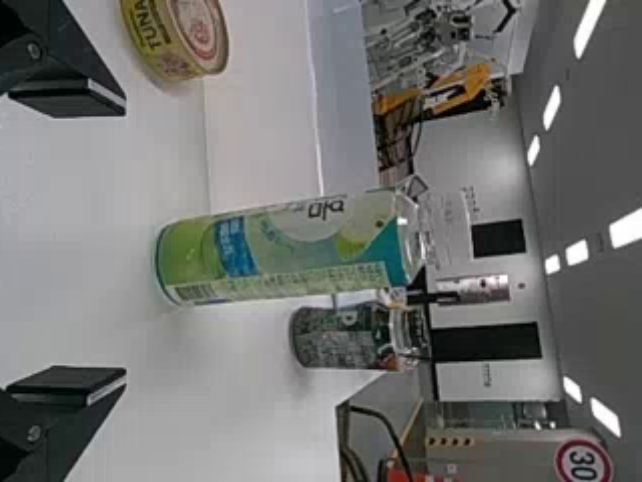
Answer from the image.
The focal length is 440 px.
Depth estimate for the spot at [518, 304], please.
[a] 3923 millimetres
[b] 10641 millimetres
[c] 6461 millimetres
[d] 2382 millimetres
[c] 6461 millimetres
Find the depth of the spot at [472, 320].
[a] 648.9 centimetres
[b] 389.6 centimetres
[a] 648.9 centimetres
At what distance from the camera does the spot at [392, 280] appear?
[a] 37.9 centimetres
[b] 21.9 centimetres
[b] 21.9 centimetres
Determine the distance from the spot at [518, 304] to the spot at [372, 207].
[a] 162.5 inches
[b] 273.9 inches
[b] 273.9 inches
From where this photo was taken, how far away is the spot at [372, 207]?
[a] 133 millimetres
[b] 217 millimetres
[b] 217 millimetres
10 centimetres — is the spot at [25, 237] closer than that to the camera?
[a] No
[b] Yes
[a] No
